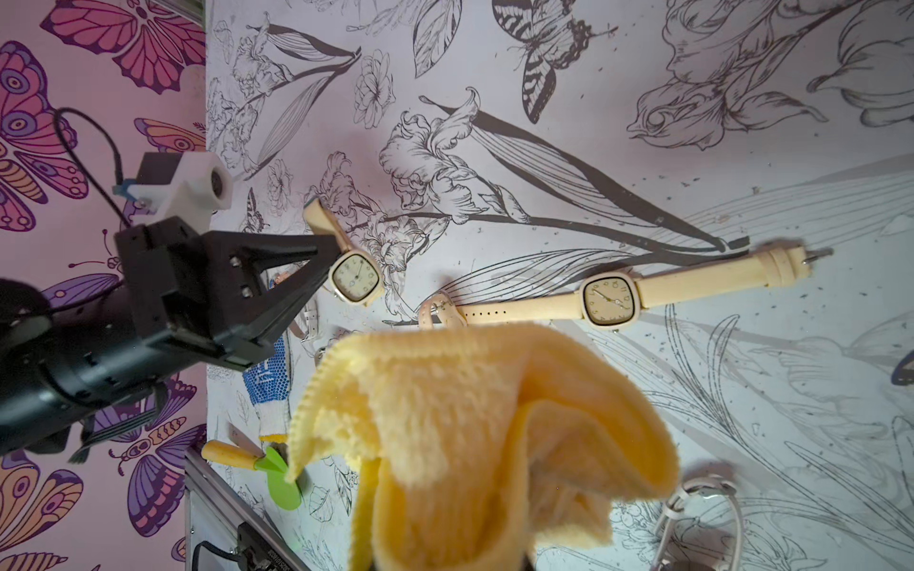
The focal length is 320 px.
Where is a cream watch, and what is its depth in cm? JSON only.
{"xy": [610, 298], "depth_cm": 20.4}
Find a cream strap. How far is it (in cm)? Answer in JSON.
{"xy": [772, 268], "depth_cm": 16.2}
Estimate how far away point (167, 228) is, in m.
0.17
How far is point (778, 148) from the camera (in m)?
0.16
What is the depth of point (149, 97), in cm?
50.1
